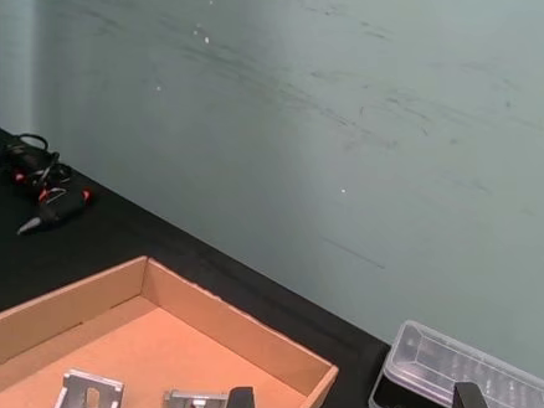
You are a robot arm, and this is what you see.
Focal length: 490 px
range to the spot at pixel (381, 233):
75.6 centimeters
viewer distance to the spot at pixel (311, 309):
51.1 centimeters
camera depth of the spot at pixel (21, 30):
105.7 centimeters
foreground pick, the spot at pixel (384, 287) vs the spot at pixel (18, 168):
the spot at pixel (18, 168)
